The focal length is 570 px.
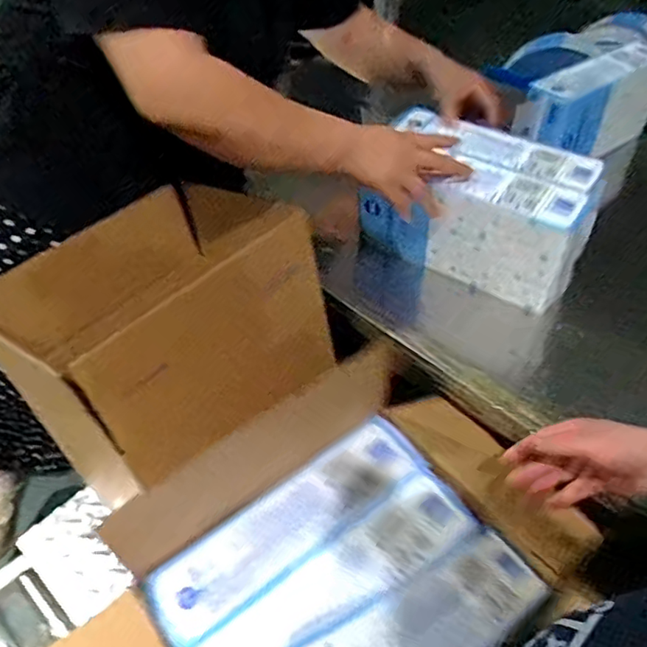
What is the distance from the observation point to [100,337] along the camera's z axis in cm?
82.7

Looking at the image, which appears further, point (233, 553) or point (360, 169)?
point (360, 169)

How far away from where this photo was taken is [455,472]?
2.185ft

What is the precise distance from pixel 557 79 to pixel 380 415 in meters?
0.728

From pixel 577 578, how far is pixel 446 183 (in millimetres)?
502

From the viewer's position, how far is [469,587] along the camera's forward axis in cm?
54.9

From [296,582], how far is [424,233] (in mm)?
496

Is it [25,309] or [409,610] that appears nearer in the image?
[409,610]

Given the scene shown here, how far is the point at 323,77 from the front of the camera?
1.305 metres

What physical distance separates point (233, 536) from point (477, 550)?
0.258 m

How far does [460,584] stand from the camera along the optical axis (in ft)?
1.797

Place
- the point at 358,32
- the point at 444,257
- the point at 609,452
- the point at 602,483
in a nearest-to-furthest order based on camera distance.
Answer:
the point at 609,452 < the point at 602,483 < the point at 444,257 < the point at 358,32

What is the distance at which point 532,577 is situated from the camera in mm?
597

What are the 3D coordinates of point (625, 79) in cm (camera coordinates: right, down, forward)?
(56.5, -45.5, 107.2)

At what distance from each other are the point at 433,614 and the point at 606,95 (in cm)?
96.3

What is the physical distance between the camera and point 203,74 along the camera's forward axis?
65.0 cm

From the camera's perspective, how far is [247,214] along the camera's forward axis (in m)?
0.870

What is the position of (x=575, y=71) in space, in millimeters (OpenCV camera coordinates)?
(456, -456, 1040)

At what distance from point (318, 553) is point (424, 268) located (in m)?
0.454

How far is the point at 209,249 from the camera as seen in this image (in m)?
0.943

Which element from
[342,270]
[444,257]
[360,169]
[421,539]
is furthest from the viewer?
[342,270]

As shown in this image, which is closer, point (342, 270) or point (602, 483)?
point (602, 483)

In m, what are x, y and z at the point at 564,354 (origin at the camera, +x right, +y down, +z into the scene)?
(0.340, 0.044, 0.809)
